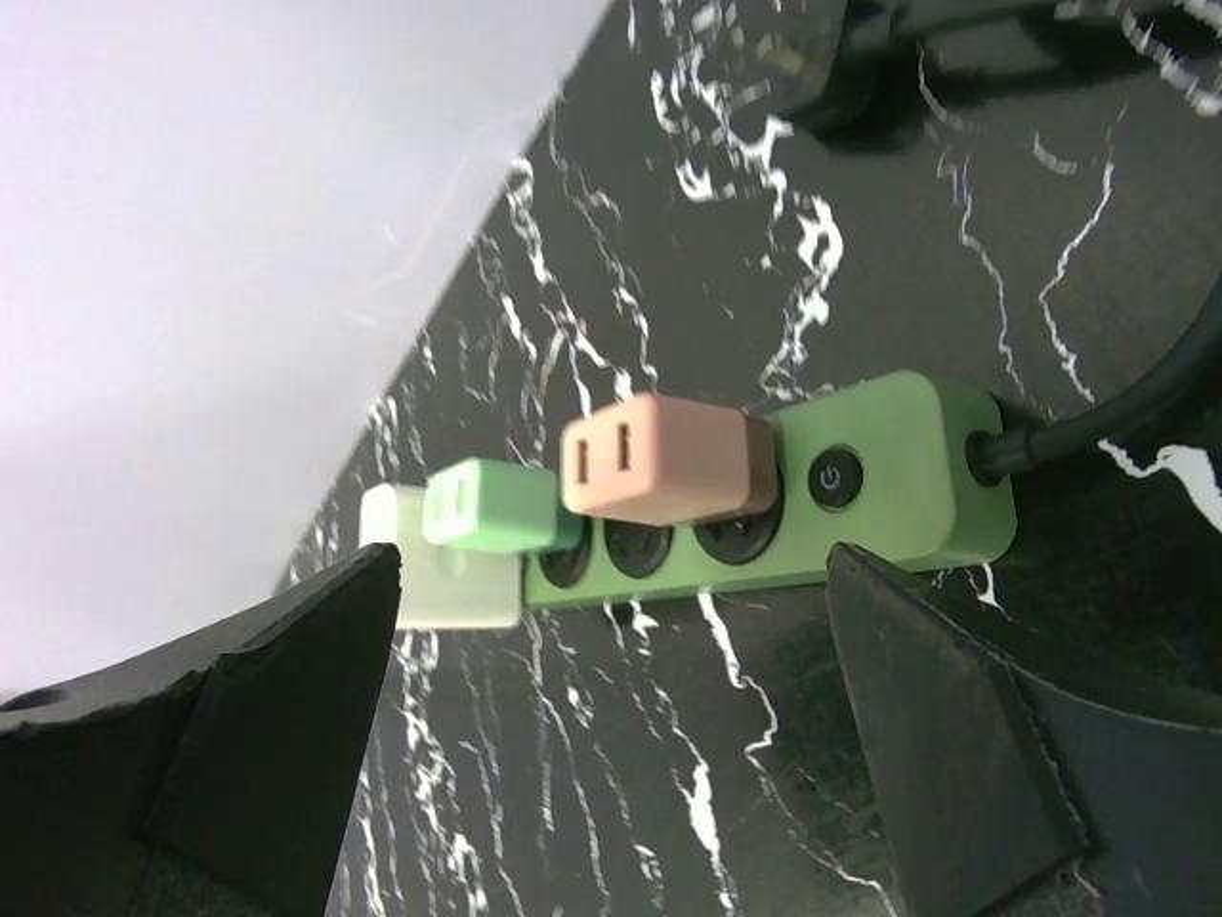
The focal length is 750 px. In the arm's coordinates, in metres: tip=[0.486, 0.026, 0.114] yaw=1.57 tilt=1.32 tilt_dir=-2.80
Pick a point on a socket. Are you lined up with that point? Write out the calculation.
Socket: at (871, 457)
Spot straight below the gripper: (898, 592)
Offset right in the picture ≈ 0.016 m (as if seen from straight overhead; perspective puts the point's pixel left of the landing spot)
Offset up in the picture ≈ 0.030 m
Picture right, in the arm's axes = (cos(yaw), sin(yaw)) = (cos(1.57), sin(1.57)) = (0.001, 1.000)
Picture up, in the arm's axes = (-sin(yaw), cos(yaw)) = (-1.000, 0.001)
Move = offset right · picture right + offset up · picture up = 0.016 · (0.001, 1.000) + 0.030 · (-1.000, 0.001) = (-0.030, 0.016) m
Goal = tip + move = (0.486, 0.026) + (-0.030, 0.016) = (0.456, 0.042) m
Length of the move = √((-0.030)² + 0.016²) = 0.034 m
Lined up (within 0.02 m)? 0.034 ≥ 0.02, so no
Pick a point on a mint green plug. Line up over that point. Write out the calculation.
Mint green plug: at (493, 507)
Spot straight below the gripper: (898, 592)
Offset right in the picture ≈ -0.099 m
Offset up in the picture ≈ 0.033 m
Picture right, in the arm's axes = (cos(yaw), sin(yaw)) = (cos(1.57), sin(1.57)) = (0.001, 1.000)
Picture up, in the arm's axes = (-sin(yaw), cos(yaw)) = (-1.000, 0.001)
Move = offset right · picture right + offset up · picture up = -0.099 · (0.001, 1.000) + 0.033 · (-1.000, 0.001) = (-0.033, -0.099) m
Goal = tip + move = (0.486, 0.026) + (-0.033, -0.099) = (0.453, -0.073) m
Length of the move = √((-0.033)² + (-0.099)²) = 0.104 m
Lined up before moving (within 0.02 m)? 0.104 ≥ 0.02, so no
